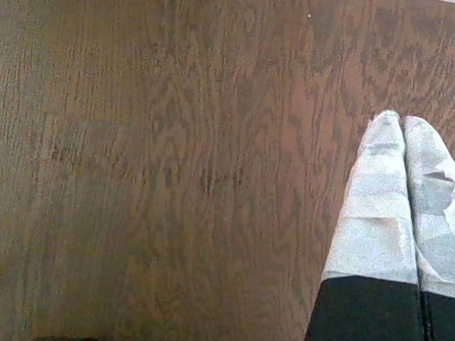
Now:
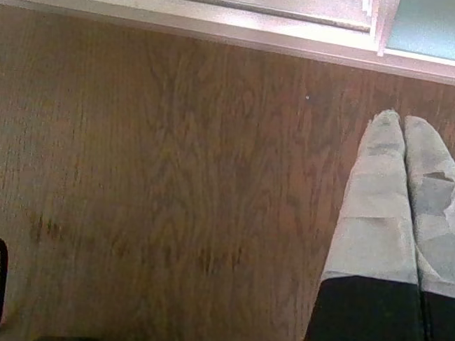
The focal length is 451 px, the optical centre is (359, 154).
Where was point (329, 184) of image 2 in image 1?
[331, 102]
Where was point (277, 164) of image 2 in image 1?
[279, 82]
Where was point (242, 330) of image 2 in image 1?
[244, 251]
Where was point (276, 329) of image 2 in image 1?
[277, 250]
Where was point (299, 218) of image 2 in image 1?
[301, 137]
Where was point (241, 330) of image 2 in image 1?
[242, 252]
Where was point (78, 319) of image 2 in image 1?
[78, 241]
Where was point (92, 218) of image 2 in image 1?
[93, 139]
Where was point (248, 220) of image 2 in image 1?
[250, 139]
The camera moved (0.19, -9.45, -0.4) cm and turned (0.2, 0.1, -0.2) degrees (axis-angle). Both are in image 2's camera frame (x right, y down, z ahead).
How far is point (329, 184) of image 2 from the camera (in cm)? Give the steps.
In image 1: (331, 102)
Lens distortion: small
Without the rotation = (331, 102) rotated by (-0.2, -0.1, 0.2) degrees = (330, 103)
Parallax in y = 103 − 184 = -81 px
Pixels from centre = 103 − 154 = -51 px
Depth = (focal length × move down − pixels from centre × move ahead) / parallax = (451 × (-9.45) − (-51) × (-0.4)) / (-81) = (-4261.95 − 20.4) / (-81) = -4282.35 / (-81) = 52.9 cm
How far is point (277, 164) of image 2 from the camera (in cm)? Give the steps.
In image 1: (279, 82)
Lens distortion: small
Without the rotation = (279, 82) rotated by (-0.2, -0.1, 0.2) degrees = (278, 83)
Parallax in y = 83 − 164 = -81 px
Pixels from centre = 83 − 154 = -71 px
Depth = (focal length × move down − pixels from centre × move ahead) / parallax = (451 × (-9.45) − (-71) × (-0.4)) / (-81) = (-4261.95 − 28.4) / (-81) = -4290.35 / (-81) = 53.0 cm
